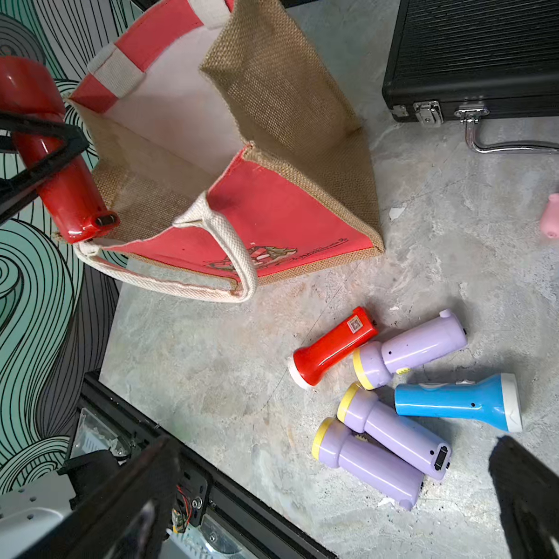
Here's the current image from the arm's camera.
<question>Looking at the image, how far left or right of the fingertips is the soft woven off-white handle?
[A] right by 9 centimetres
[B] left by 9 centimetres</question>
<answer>[B] left by 9 centimetres</answer>
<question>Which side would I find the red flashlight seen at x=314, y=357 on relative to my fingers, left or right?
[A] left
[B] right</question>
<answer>[A] left</answer>
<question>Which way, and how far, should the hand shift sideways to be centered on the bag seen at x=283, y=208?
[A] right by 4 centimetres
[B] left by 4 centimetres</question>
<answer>[B] left by 4 centimetres</answer>
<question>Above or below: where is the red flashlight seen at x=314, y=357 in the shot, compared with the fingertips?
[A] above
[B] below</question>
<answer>[A] above</answer>
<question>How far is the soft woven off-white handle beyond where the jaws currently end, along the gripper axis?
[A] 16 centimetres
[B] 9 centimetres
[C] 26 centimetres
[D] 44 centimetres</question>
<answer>[A] 16 centimetres</answer>
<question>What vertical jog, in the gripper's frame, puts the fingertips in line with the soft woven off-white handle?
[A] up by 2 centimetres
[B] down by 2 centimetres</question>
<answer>[A] up by 2 centimetres</answer>
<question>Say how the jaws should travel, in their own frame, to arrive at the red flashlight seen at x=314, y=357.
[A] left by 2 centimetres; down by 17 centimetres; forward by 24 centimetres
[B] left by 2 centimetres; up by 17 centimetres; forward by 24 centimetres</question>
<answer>[A] left by 2 centimetres; down by 17 centimetres; forward by 24 centimetres</answer>
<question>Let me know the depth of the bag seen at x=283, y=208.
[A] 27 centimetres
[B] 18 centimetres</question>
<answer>[A] 27 centimetres</answer>
